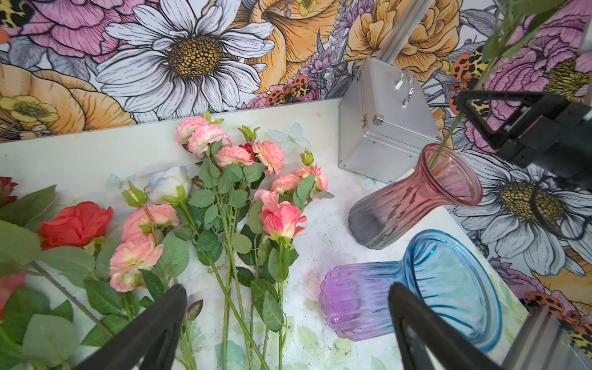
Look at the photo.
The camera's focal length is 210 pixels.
Which way would you flick the red rose near x=81, y=222, right or left from the camera's view, to widen its gap to the rose-tinted vase near x=385, y=213? Return JSON.
Answer: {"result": "left"}
For the rose-tinted vase near x=385, y=213 to have a smaller x coordinate than the red rose near x=81, y=222, which way must the x-axis increase across the image: left or right? Return JSON.
Answer: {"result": "left"}
